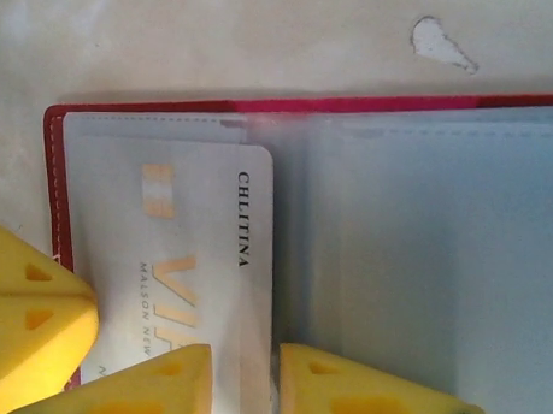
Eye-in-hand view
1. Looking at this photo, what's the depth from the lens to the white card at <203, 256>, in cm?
roughly 9.6 cm
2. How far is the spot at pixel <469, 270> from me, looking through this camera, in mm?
roughly 79 mm
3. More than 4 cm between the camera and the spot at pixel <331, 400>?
yes
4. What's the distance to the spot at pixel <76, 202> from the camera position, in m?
roughly 0.115 m
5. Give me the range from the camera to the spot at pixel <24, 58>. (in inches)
roughly 4.9 in
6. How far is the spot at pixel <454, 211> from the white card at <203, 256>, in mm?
roughly 48 mm
